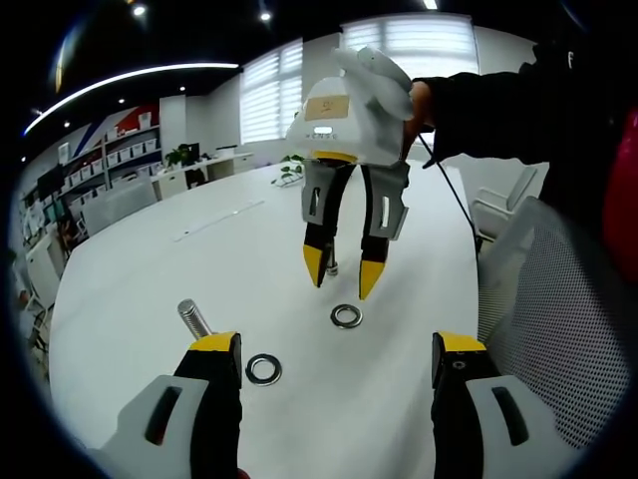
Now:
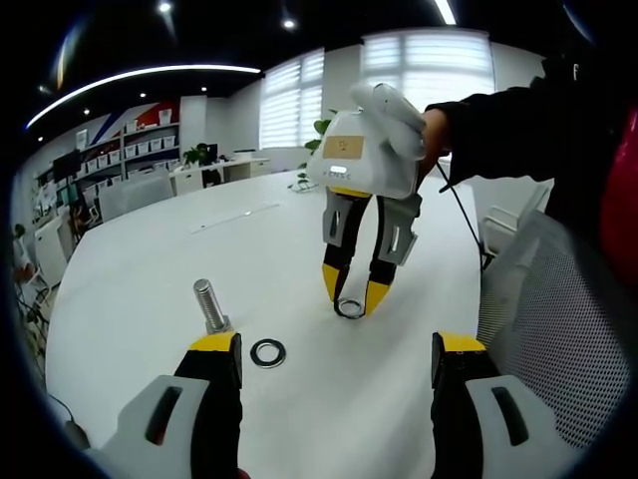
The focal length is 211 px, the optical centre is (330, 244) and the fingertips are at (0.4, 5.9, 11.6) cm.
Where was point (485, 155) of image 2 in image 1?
[473, 133]
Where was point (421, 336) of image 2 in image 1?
[417, 330]
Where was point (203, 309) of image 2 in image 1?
[191, 330]
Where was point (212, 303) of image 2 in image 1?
[200, 323]
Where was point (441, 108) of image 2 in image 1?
[426, 81]
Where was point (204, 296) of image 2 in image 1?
[190, 318]
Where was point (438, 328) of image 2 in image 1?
[435, 322]
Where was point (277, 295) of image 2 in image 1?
[267, 302]
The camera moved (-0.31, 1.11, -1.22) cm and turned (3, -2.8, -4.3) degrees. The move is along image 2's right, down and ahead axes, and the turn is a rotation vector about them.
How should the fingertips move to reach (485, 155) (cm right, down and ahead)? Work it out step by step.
Same point in image 1: (473, 133)
Lens distortion: too large to triangulate
Estimated depth ≈ 17.7 cm
Right of the camera ≈ 17.9 cm
Down from the camera ≈ -10.2 cm
Offset = (right, down, depth) − fingertips = (17.9, -10.2, 17.7) − (0.4, 5.9, 11.6) = (17.5, -16.1, 6.1) cm
If I closed now, would that point be between the fingertips? no
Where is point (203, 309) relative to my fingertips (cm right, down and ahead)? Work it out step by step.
Same point in image 1: (191, 330)
Lens distortion: too large to triangulate
Estimated depth ≈ 17.4 cm
Right of the camera ≈ -12.5 cm
Down from the camera ≈ 6.5 cm
Offset = (right, down, depth) − fingertips = (-12.5, 6.5, 17.4) − (0.4, 5.9, 11.6) = (-12.9, 0.6, 5.8) cm
If I closed now, would that point be between the fingertips? no
